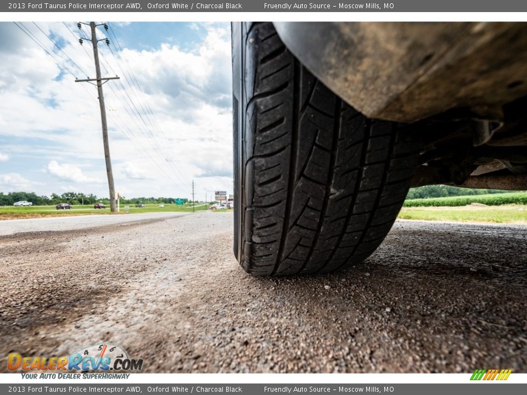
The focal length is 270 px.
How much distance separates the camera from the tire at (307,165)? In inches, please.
18.8 in
